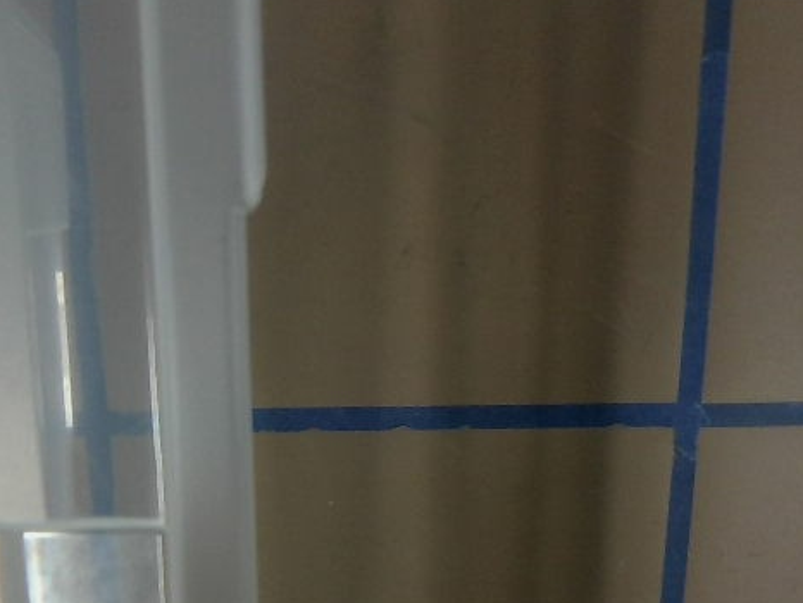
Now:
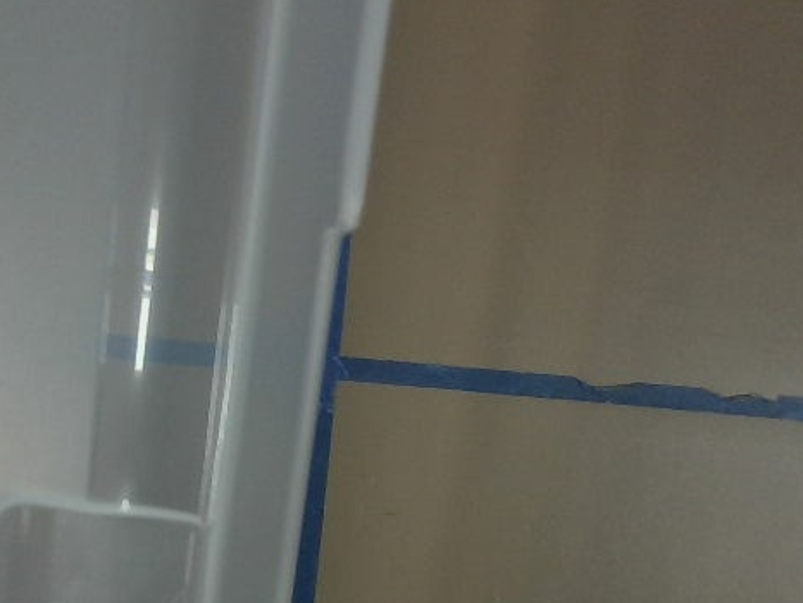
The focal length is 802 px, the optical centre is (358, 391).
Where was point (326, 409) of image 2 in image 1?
[689, 457]
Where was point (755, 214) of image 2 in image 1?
out of view
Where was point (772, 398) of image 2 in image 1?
out of view
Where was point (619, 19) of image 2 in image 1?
out of view
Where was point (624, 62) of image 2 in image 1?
out of view
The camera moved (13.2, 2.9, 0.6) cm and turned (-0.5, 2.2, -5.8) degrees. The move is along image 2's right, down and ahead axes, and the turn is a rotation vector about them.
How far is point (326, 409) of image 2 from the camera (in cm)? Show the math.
In image 1: (689, 457)
Lens distortion: small
Without the rotation = (689, 457) rotated by (0.5, -2.2, 5.8) degrees = (645, 480)
Shift in x = 645 - 326 = 319 px
Pixels from centre = 645 - 358 = 287 px
Depth = (focal length * move right - pixels from centre * move ahead) / shift = (802 * 13.2 - 287 * 0.6) / 319 = (10586.4 - 172.2) / 319 = 10414.2 / 319 = 32.6 cm
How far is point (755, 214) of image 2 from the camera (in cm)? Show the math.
In image 1: out of view, so can't triangulate
Depth ≈ 31.5 cm
